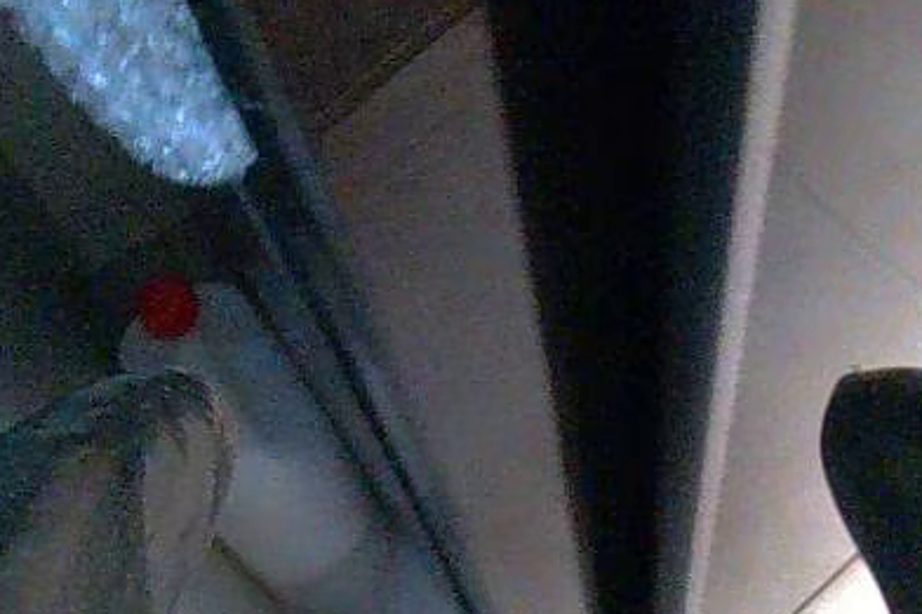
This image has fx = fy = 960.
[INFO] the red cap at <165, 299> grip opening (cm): 3.5
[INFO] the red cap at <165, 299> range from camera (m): 0.560
